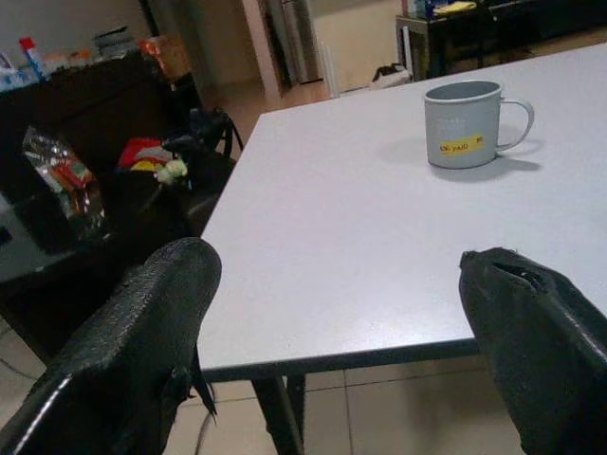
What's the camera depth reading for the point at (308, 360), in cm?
24.9 cm
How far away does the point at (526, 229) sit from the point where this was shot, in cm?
31.6 cm
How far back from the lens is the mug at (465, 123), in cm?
39.4 cm
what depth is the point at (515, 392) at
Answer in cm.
7.7 cm
